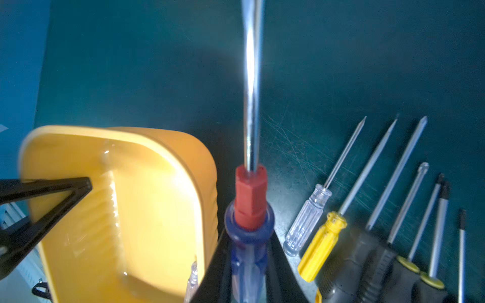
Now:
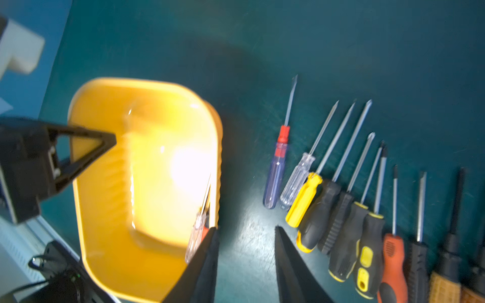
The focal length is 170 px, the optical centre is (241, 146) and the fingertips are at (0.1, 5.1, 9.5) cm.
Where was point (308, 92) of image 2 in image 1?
[326, 104]
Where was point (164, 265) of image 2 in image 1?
out of view
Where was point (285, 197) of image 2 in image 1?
[293, 239]
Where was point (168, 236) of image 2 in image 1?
[165, 284]
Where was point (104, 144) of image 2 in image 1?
[74, 194]
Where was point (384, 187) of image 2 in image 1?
[444, 240]
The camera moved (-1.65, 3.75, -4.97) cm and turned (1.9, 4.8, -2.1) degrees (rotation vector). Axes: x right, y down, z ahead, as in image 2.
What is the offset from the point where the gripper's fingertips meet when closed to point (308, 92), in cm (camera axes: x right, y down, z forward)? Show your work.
Match in image 1: (326, 104)
Lens distortion: small
Corrected for the turn = (326, 104) rotated by (-1.9, -4.8, 2.1) degrees = (310, 114)
Disparity in y = 114 - 92 = 22 px
Pixels from centre = 114 - 146 = -32 px
Depth = (focal length * move down - pixels from centre * move ahead) / disparity = (170 * 3.75 - (-32) * (-4.97)) / 22 = (637.5 - 159.04) / 22 = 478.46 / 22 = 21.7 cm
Right of the camera ≈ 8.6 cm
Down from the camera ≈ -6.5 cm
Offset = (right, down, depth) - fingertips = (8.6, -6.5, 21.7) - (0.1, 5.1, 9.5) = (8.5, -11.6, 12.2) cm
Between the fingers? no
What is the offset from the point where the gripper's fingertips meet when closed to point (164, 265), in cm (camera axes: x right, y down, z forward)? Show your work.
Match in image 1: out of view, so can't triangulate
Depth ≈ 24.4 cm
Right of the camera ≈ -11.0 cm
Down from the camera ≈ 15.9 cm
Offset = (right, down, depth) - fingertips = (-11.0, 15.9, 24.4) - (0.1, 5.1, 9.5) = (-11.1, 10.8, 14.9) cm
Between the fingers? no
